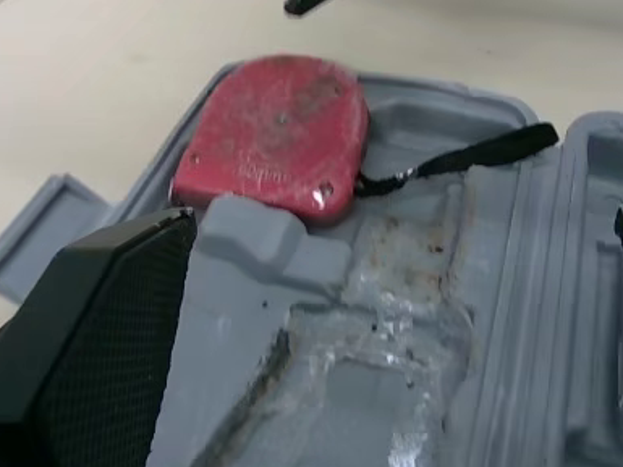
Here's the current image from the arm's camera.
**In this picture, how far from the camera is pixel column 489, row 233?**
About 0.184 m

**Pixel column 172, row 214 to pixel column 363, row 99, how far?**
About 0.136 m

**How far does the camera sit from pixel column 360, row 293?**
About 0.191 m

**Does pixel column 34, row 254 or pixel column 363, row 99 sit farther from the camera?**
Pixel column 363, row 99

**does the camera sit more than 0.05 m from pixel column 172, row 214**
Yes

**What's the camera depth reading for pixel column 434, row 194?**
About 0.210 m

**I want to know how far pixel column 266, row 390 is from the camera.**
About 0.175 m

